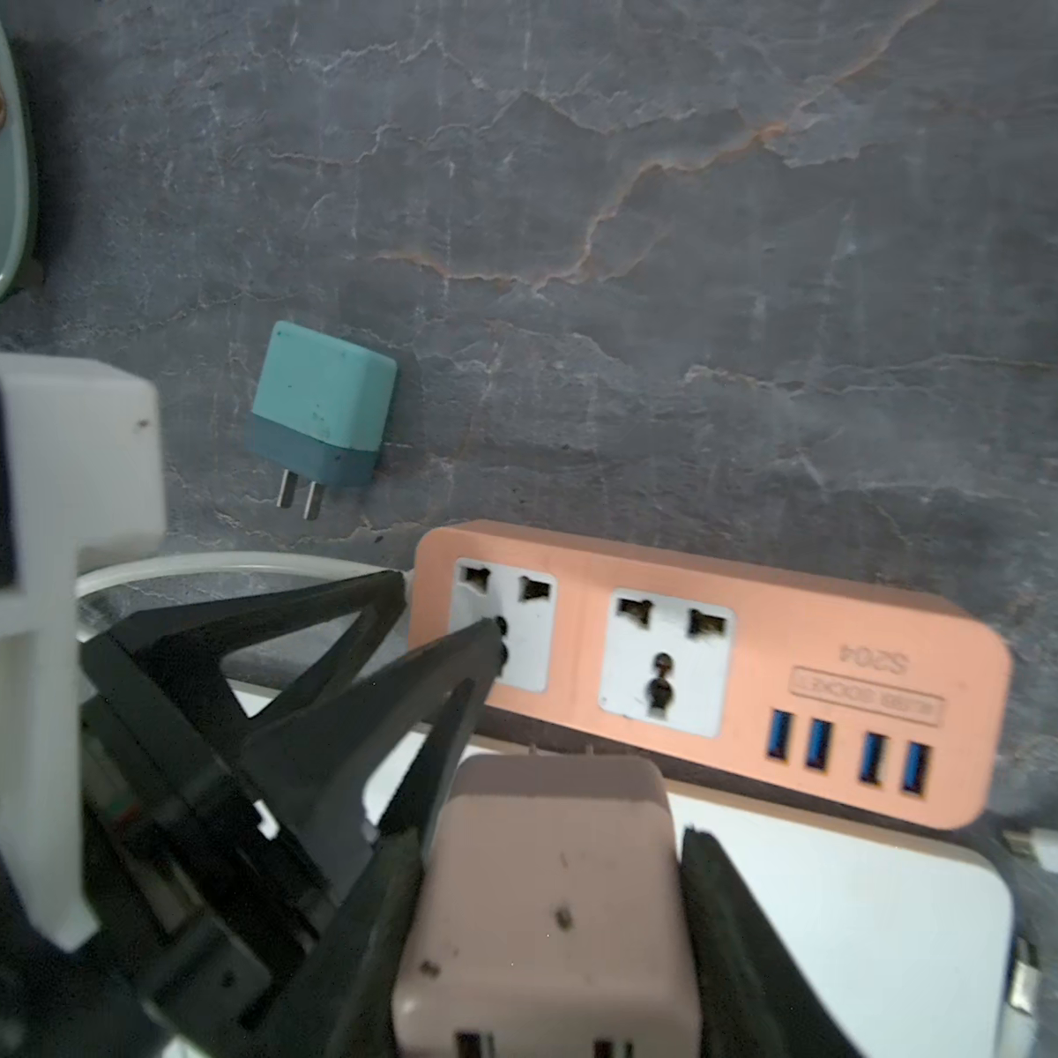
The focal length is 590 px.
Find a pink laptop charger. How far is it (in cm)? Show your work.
Position in the image: (540, 897)
Endpoints: (417, 905), (682, 905)
Size in the image = 682 - 417 = 265 px
Physical size ≈ 3.8 cm
Distance from the camera = focal length × physical size / size in the image = 590 × 3.8 / 265 = 8.5 cm
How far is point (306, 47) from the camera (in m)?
0.223
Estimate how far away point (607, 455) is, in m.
0.195
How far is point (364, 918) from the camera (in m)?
0.074
